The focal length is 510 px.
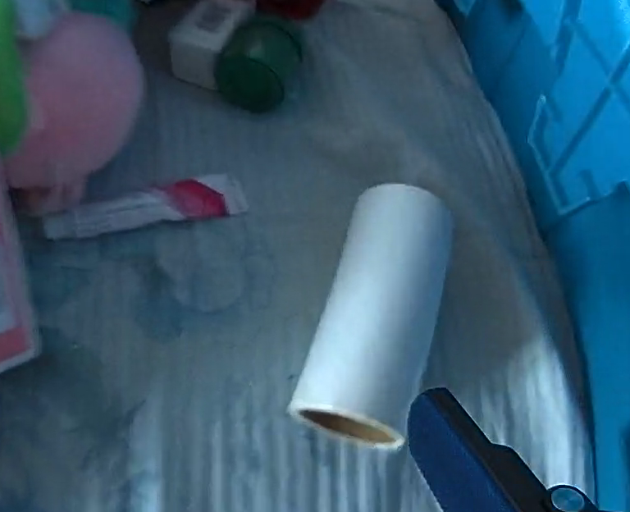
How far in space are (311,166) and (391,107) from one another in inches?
2.74

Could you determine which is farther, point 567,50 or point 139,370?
point 139,370

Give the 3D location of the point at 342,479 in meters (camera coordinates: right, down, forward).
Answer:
(0.015, 0.091, 0.195)

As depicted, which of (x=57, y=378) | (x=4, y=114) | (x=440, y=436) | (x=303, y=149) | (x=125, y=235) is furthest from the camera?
(x=303, y=149)

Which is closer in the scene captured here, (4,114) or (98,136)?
(4,114)

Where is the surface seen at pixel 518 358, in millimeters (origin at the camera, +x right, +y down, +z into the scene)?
(102, 49, 232)

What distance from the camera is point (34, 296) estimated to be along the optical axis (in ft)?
0.668

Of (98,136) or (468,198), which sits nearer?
(98,136)

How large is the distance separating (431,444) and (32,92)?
0.622 feet

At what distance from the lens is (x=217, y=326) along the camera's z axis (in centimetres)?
21.5

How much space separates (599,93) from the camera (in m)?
0.148

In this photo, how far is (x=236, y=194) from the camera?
0.808 feet

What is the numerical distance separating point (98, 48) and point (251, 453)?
188mm

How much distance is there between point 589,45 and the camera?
0.147 m

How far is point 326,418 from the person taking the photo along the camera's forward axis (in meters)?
0.201

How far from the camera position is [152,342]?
0.206 metres

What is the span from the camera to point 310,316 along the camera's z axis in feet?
0.737

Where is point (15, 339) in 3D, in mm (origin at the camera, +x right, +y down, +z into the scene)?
(-108, 32, 160)

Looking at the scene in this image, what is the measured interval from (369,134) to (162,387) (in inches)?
6.78

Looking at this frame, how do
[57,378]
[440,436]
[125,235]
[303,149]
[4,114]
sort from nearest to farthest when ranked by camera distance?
1. [440,436]
2. [4,114]
3. [57,378]
4. [125,235]
5. [303,149]

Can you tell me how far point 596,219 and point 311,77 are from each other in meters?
0.179

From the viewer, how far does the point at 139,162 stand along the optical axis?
0.804 ft

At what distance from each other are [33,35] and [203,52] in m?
0.107
